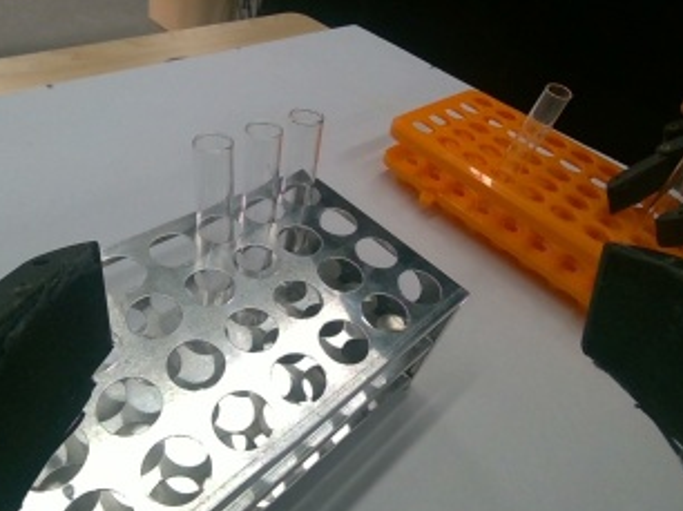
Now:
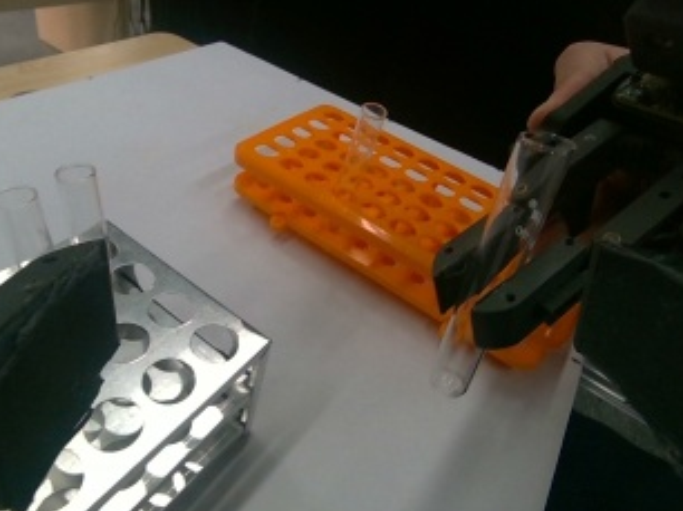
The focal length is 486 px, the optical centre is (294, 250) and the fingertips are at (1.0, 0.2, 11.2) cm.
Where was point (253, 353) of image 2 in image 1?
[454, 300]
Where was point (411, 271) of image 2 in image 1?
[565, 256]
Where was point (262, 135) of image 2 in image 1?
[416, 112]
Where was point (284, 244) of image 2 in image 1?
[430, 219]
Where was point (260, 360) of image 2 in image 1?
[453, 310]
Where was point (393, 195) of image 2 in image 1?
[550, 182]
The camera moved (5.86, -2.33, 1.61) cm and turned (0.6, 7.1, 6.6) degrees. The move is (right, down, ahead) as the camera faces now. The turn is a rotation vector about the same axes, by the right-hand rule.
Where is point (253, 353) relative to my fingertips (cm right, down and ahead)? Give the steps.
Same point in image 1: (454, 300)
Lens distortion: small
Without the rotation = (454, 300) rotated by (-0.6, -7.1, -6.6) degrees = (395, 289)
Parallax in x = 395 - 253 = 142 px
Pixels from centre = 395 - 294 = 101 px
Depth = (focal length × move right - pixels from centre × move ahead) / parallax = (486 × 5.86 - 101 × 1.61) / 142 = (2847.96 - 162.61) / 142 = 2685.35 / 142 = 18.9 cm
Right of the camera = (x - centre x) × depth / focal length = (253 - 294) × 18.9 / 486 = -1.6 cm
Down from the camera = (y - centre y) × depth / focal length = (353 - 250) × 18.9 / 486 = 4.0 cm
Offset = (right, down, depth) - fingertips = (-1.6, 4.0, 18.9) - (1.0, 0.2, 11.2) = (-2.6, 3.8, 7.7) cm
Would closing now pinch that exact spot? no
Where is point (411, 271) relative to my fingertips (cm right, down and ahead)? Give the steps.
Same point in image 1: (565, 256)
Lens distortion: small
Without the rotation = (565, 256) rotated by (-0.6, -7.1, -6.6) degrees = (490, 235)
Parallax in x = 490 - 411 = 79 px
Pixels from centre = 490 - 294 = 196 px
Depth = (focal length × move right - pixels from centre × move ahead) / parallax = (486 × 5.86 - 196 × 1.61) / 79 = (2847.96 - 315.56) / 79 = 2532.4 / 79 = 32.1 cm
Right of the camera = (x - centre x) × depth / focal length = (411 - 294) × 32.1 / 486 = 7.7 cm
Down from the camera = (y - centre y) × depth / focal length = (271 - 250) × 32.1 / 486 = 1.4 cm
Offset = (right, down, depth) - fingertips = (7.7, 1.4, 32.1) - (1.0, 0.2, 11.2) = (6.7, 1.2, 20.9) cm
Would closing now pinch that exact spot? no
